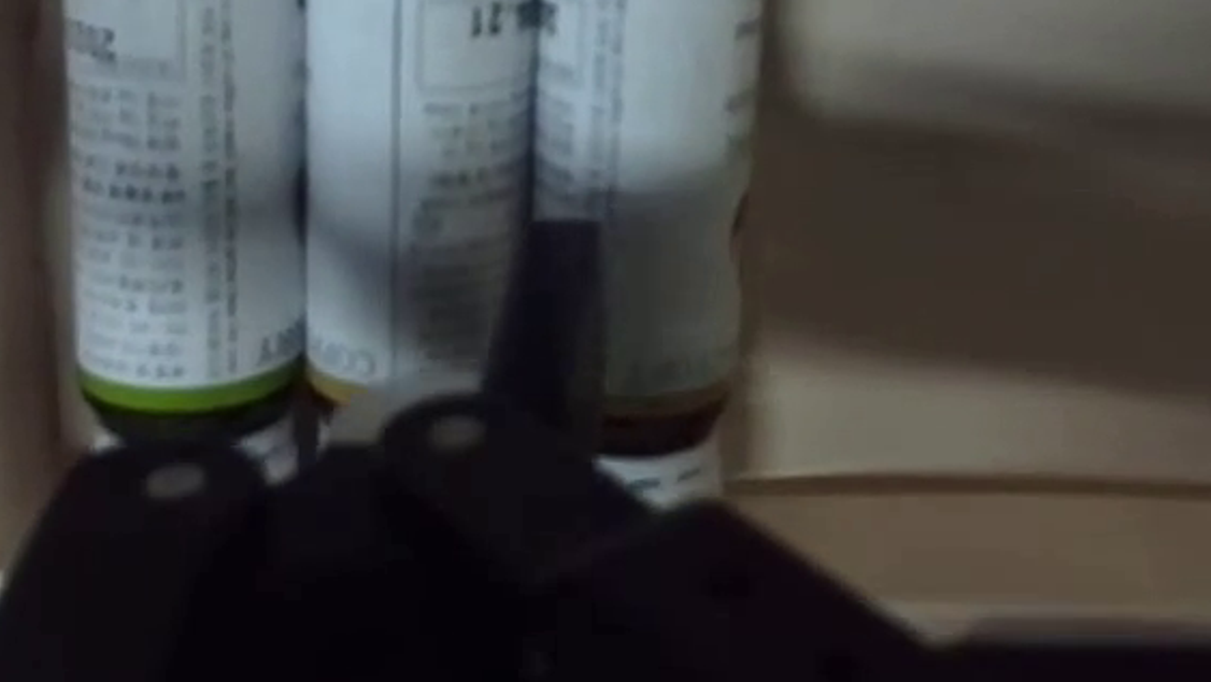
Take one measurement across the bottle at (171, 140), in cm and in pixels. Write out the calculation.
Actual size ~ 2.3 cm
Endpoints: (70, 138), (302, 143)
Size in pixels = sqrt((302 - 70)**2 + (143 - 138)**2) = 232 px
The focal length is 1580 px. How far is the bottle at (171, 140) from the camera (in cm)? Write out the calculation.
Depth = focal length * actual size / size in pixels = 1580 * 2.3 / 232 = 15.7 cm
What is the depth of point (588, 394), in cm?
13.5
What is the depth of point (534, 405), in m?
0.125
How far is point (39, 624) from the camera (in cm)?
9.3
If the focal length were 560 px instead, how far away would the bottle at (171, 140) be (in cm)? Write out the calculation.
Depth = focal length * actual size / size in pixels = 560 * 2.3 / 232 = 5.6 cm
